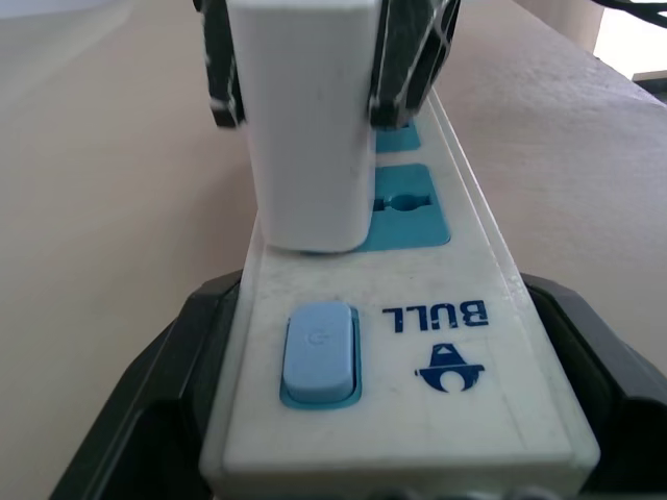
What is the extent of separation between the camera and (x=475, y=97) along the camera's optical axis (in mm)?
217

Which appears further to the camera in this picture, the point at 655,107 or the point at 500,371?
the point at 655,107

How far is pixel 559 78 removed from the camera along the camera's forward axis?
22.3cm

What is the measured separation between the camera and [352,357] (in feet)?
0.216

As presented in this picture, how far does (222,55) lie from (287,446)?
2.53 inches

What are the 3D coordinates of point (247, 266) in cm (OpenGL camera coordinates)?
(-1.8, -0.3, -8.6)

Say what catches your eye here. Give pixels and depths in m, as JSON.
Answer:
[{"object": "blue switch", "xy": [320, 353], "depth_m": 0.065}, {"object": "white charger", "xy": [304, 116], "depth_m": 0.068}]

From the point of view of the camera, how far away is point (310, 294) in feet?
0.258

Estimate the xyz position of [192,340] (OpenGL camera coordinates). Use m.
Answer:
(-0.023, -0.015, -0.068)

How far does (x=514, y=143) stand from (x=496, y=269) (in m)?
0.125

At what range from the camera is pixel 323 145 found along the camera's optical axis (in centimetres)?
7.2

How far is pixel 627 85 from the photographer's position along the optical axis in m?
0.209

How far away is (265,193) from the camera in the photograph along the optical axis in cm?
8.2

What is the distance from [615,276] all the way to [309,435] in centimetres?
10.7

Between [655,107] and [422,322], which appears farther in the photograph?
[655,107]

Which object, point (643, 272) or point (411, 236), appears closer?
point (411, 236)

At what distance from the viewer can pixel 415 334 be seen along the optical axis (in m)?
0.071
